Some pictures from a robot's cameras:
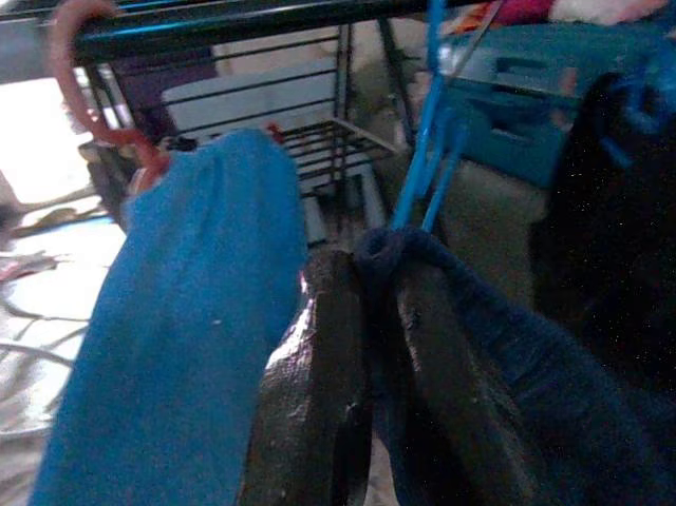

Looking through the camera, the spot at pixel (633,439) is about 8.0 centimeters away.
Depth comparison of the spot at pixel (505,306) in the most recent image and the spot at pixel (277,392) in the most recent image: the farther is the spot at pixel (505,306) in the most recent image.
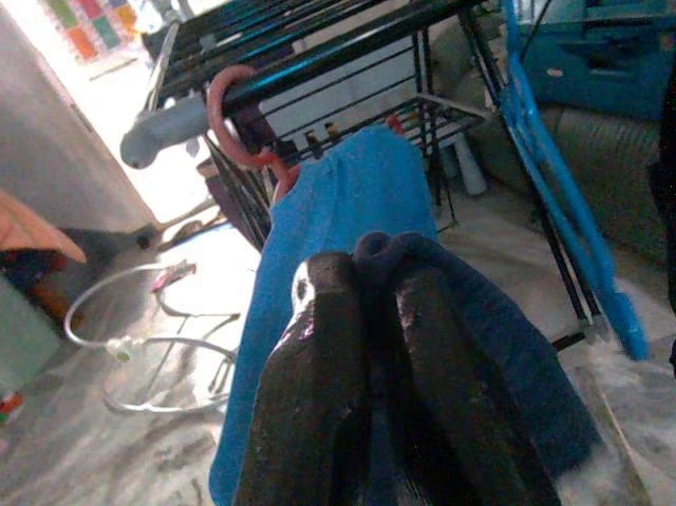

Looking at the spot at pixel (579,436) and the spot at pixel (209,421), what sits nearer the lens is the spot at pixel (579,436).
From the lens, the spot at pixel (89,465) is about 119.3 centimeters away.
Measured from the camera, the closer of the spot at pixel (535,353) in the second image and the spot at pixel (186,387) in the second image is the spot at pixel (535,353) in the second image.
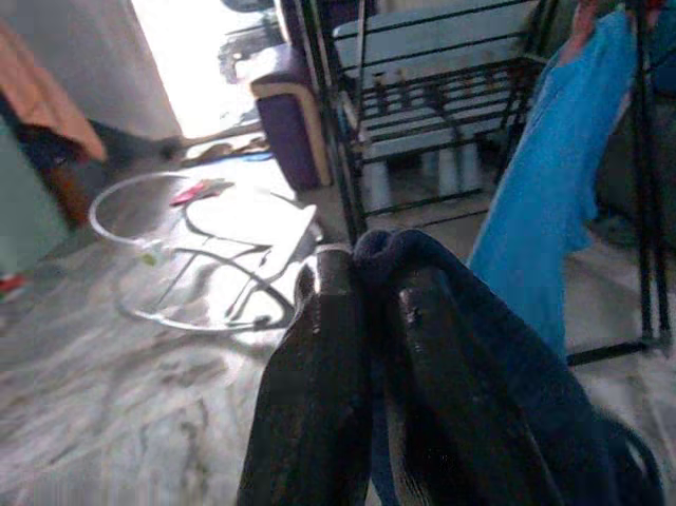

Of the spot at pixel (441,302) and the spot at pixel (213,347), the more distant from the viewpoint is the spot at pixel (213,347).
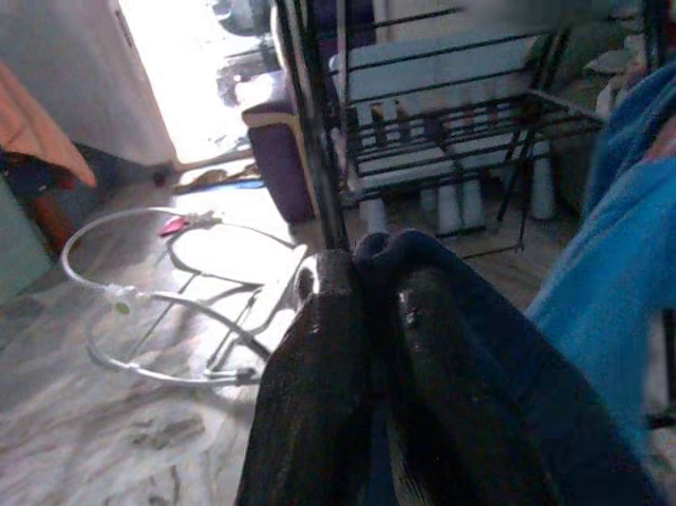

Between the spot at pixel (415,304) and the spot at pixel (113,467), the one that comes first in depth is the spot at pixel (415,304).
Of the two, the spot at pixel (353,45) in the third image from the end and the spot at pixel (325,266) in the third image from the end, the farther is the spot at pixel (353,45) in the third image from the end.
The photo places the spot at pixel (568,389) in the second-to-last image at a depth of 9.4 centimeters.
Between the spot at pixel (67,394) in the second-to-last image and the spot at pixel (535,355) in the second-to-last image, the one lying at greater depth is the spot at pixel (67,394) in the second-to-last image.
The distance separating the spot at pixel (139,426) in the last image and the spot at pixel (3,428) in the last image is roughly 35.6 centimeters.
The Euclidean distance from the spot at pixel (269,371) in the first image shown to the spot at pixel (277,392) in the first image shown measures 0.6 centimeters.
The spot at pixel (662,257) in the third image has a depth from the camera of 82.7 centimeters.
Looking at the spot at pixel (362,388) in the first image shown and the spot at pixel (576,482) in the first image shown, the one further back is the spot at pixel (576,482) in the first image shown.
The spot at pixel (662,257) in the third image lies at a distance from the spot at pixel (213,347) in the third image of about 102.1 centimeters.
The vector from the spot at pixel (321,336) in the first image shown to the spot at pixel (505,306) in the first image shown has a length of 4.4 centimeters.
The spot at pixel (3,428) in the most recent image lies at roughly 103.7 centimeters from the camera.
